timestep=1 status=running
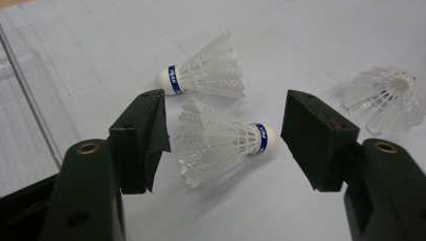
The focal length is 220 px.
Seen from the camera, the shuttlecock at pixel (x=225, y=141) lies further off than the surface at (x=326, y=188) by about 67 millimetres.
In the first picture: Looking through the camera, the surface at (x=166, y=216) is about 165 millimetres away.
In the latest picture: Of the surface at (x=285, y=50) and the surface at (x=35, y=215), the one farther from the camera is the surface at (x=285, y=50).
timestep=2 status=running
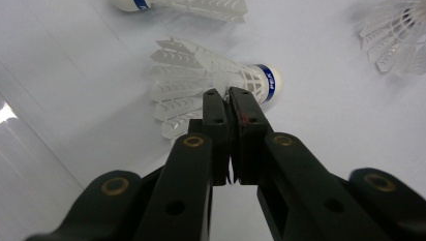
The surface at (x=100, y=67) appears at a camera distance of 137 millimetres.
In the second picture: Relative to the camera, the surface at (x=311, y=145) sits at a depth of 167 millimetres.
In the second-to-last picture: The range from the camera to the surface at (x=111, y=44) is 243 millimetres.
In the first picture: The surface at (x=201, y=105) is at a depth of 153 millimetres.
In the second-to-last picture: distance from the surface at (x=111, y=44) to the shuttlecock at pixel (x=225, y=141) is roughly 180 millimetres
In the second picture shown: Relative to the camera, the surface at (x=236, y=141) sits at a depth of 91 millimetres.
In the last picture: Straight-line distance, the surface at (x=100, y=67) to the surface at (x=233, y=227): 134 millimetres.
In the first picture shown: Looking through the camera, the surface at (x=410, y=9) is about 326 millimetres away.
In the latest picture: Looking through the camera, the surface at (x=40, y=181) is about 125 millimetres away.
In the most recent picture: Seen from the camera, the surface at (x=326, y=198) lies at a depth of 53 millimetres.
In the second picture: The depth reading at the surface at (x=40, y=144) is 127 millimetres.
